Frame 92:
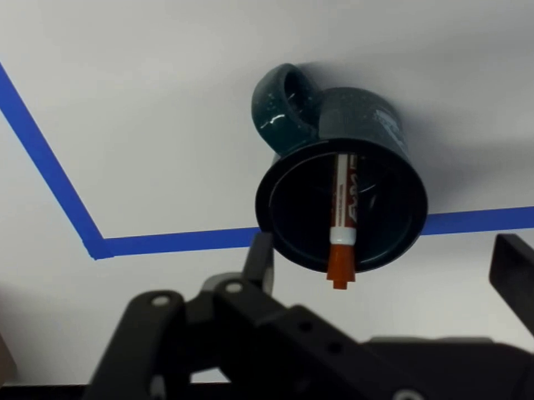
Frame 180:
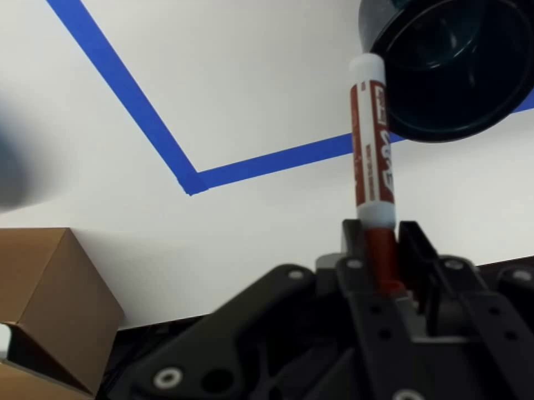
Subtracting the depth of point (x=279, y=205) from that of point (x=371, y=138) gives -265 millimetres.
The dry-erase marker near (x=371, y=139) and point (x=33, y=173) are 377 millimetres apart.
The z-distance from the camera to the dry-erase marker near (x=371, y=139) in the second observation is 187 millimetres.
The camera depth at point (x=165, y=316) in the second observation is 634 millimetres.
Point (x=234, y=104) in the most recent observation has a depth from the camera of 363 millimetres.
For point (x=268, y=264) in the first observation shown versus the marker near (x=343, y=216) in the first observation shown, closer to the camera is point (x=268, y=264) in the first observation shown.
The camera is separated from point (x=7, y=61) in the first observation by 325 millimetres.
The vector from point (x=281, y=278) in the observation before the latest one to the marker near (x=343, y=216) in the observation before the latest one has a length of 178 millimetres.
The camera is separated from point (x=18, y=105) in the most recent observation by 378 millimetres.
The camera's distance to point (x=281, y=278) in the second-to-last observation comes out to 420 millimetres.
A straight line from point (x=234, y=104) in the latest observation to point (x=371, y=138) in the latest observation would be 199 millimetres long.
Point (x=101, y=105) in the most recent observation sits 373 millimetres from the camera.
